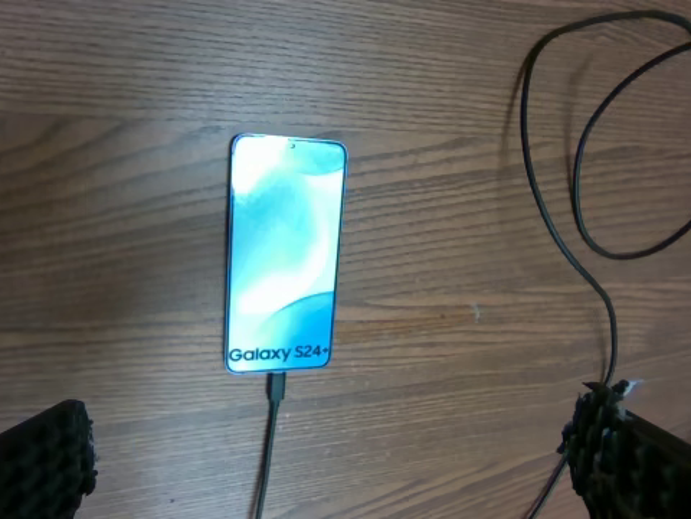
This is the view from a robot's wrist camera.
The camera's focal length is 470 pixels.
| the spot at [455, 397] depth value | 39.9 cm. |
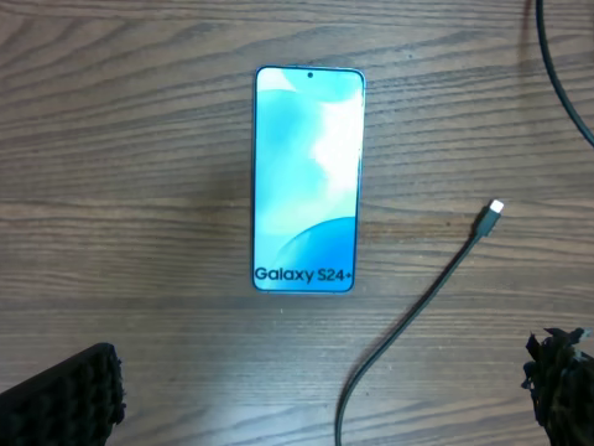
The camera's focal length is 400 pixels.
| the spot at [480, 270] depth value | 30.4 cm. |
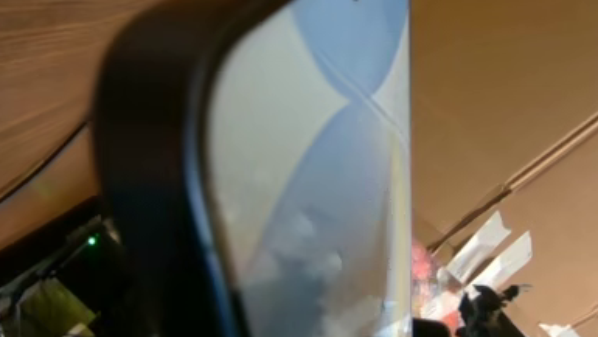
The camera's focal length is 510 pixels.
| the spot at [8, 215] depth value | 42.0 cm. |
